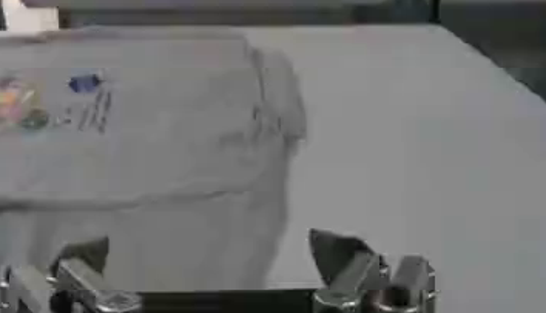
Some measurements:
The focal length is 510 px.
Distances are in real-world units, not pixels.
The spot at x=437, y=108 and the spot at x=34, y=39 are 48 centimetres apart.
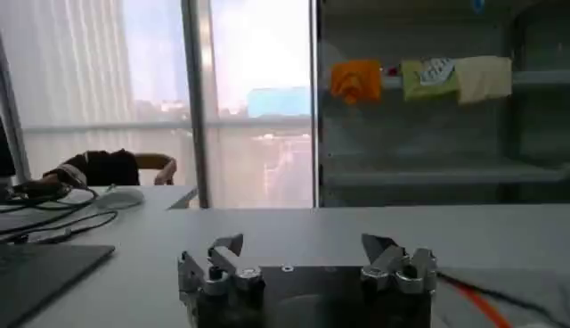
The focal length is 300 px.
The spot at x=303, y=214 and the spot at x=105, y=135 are 175 centimetres apart.
